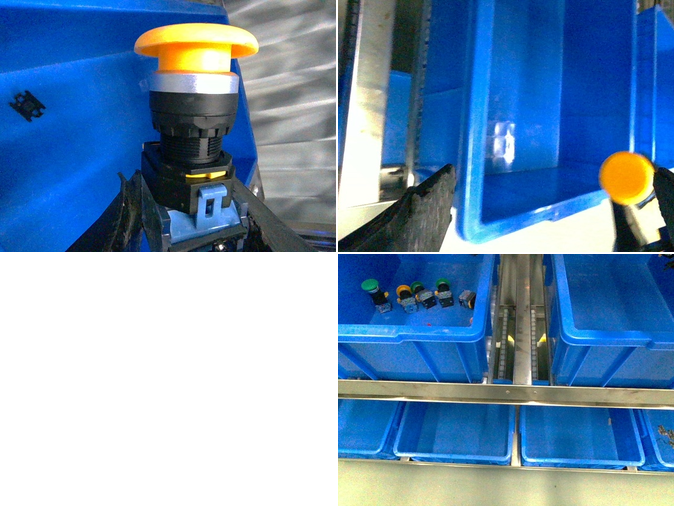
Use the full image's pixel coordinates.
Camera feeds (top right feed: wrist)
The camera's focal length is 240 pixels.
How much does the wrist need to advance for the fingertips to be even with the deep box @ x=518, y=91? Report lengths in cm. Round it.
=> about 35 centimetres
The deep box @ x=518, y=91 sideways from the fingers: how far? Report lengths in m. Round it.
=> 0.03 metres to the left
